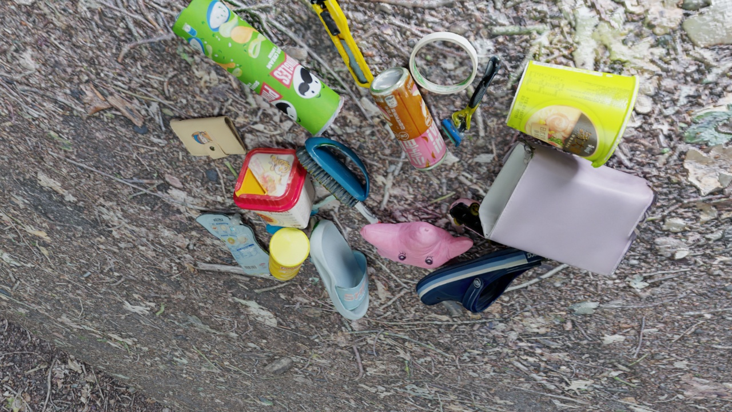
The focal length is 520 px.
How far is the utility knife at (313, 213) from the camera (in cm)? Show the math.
Edges: (266, 231), (335, 198)
True span across the view ≈ 14.4 cm
Span in the image = √((335 − 266)² + (231 − 198)²) = 76 px
Distance from the camera = focal length × true span ÷ span in the image = 520 × 14.4 ÷ 76 = 98.5 cm
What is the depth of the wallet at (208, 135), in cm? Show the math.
Edges: (170, 122), (246, 152)
True span across the view ≈ 14.0 cm
Span in the image = √((246 − 170)² + (152 − 122)²) = 82 px
Distance from the camera = focal length × true span ÷ span in the image = 520 × 14.0 ÷ 82 = 88.8 cm
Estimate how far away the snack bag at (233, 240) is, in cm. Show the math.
Edges: (209, 213), (268, 275)
True span across the view ≈ 18.3 cm
Span in the image = √((268 − 209)² + (275 − 213)²) = 86 px
Distance from the camera = focal length × true span ÷ span in the image = 520 × 18.3 ÷ 86 = 110.7 cm
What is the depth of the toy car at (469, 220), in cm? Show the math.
Edges: (454, 201), (484, 237)
True span across the view ≈ 7.8 cm
Span in the image = √((484 − 454)² + (237 − 201)²) = 47 px
Distance from the camera = focal length × true span ÷ span in the image = 520 × 7.8 ÷ 47 = 86.3 cm
